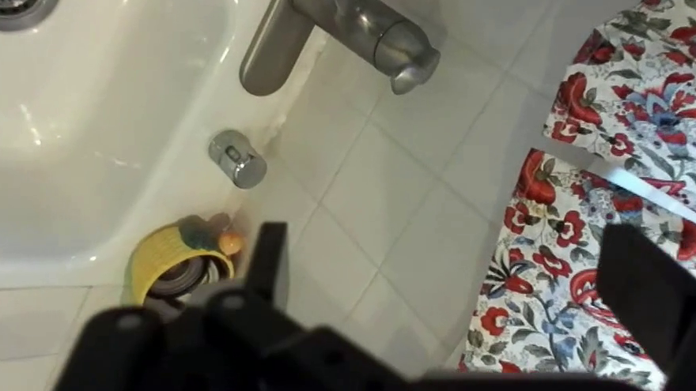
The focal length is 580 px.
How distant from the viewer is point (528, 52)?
49.1 cm

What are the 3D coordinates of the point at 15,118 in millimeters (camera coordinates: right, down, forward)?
(-414, -96, 713)

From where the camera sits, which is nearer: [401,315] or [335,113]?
[401,315]

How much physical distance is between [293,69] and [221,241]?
219mm

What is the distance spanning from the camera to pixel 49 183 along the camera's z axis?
0.720 meters

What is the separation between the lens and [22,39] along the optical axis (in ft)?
2.177

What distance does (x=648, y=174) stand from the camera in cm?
37.1

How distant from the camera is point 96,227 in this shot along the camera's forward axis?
67.3 cm

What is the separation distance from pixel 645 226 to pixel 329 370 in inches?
12.51

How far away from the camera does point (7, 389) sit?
704mm

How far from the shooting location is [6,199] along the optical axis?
0.674 m

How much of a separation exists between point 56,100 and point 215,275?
301mm

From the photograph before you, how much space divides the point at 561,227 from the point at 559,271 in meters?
0.032

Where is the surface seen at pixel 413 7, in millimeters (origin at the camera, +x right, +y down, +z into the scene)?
(65, -189, 577)

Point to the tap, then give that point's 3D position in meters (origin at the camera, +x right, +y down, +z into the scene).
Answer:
[345,20], at (-0.003, -0.155, 0.506)

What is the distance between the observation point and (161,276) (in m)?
0.676

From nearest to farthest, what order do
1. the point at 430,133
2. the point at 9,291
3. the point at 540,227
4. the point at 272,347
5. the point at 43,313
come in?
1. the point at 272,347
2. the point at 540,227
3. the point at 430,133
4. the point at 9,291
5. the point at 43,313

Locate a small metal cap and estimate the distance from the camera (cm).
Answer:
[240, 159], 62.3 cm

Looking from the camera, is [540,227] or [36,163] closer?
[540,227]
